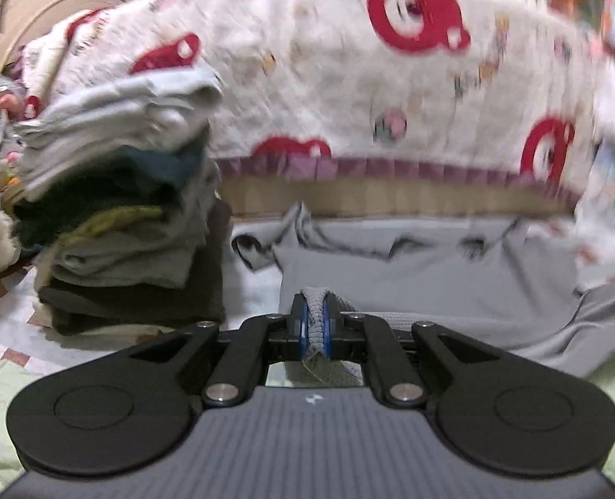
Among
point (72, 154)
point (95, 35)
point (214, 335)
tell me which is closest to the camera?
point (214, 335)

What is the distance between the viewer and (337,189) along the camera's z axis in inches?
26.41

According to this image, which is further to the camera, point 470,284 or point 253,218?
point 253,218

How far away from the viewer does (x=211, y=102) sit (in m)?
0.308

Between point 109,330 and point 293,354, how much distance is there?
381 millimetres

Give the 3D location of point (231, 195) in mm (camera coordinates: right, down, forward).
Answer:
(-173, -122, 687)

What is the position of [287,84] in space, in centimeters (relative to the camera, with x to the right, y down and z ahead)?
(-4.0, -31.8, 54.5)

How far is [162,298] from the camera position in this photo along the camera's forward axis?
35.6cm

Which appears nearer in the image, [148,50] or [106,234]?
[106,234]

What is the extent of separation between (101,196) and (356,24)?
55.8 cm

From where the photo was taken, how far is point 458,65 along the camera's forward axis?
53.0 cm

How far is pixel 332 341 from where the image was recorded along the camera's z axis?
3.96 inches

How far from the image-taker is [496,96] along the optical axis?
0.553m

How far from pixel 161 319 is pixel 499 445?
1.252ft

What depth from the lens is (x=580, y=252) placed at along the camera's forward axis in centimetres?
52.1

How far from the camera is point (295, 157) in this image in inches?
23.99

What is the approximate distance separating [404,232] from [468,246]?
0.447 ft
